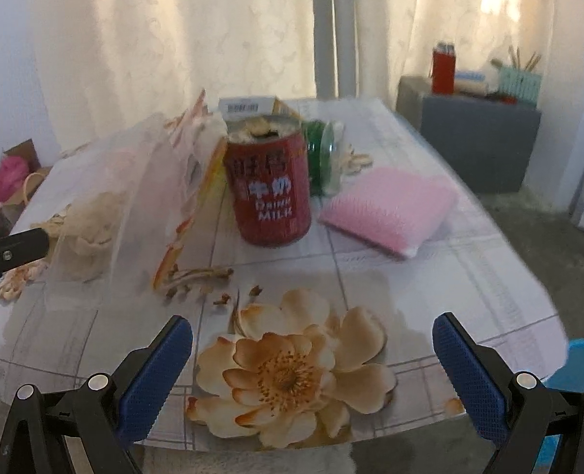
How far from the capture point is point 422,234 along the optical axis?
219 millimetres

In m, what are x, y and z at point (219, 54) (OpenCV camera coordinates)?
(-0.284, -0.679, 0.949)

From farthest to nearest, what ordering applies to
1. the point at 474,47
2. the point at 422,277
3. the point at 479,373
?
1. the point at 474,47
2. the point at 422,277
3. the point at 479,373

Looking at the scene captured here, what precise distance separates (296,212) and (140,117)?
120.2 centimetres

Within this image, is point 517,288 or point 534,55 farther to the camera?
point 534,55

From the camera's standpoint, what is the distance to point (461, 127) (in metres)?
0.877

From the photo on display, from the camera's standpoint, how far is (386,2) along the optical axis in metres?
0.776

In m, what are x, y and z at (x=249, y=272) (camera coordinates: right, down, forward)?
(-0.031, 0.026, 0.219)

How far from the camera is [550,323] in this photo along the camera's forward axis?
14.7cm

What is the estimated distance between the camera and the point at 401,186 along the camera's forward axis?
263 millimetres

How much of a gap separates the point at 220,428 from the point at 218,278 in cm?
11.1

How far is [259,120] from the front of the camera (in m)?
0.226

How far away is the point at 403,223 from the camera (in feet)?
0.745

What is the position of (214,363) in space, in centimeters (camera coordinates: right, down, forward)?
(-4.7, 7.5, 16.3)

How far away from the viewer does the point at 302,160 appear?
219 mm

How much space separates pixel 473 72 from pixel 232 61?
3.042 feet

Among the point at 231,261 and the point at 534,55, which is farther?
the point at 534,55

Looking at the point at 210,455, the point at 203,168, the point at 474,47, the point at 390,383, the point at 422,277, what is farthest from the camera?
the point at 474,47

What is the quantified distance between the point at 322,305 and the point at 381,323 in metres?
0.040

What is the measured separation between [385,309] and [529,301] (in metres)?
0.114

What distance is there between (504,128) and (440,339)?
1136 millimetres

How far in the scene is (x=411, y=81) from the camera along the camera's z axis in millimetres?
981

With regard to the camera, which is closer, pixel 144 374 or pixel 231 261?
pixel 144 374
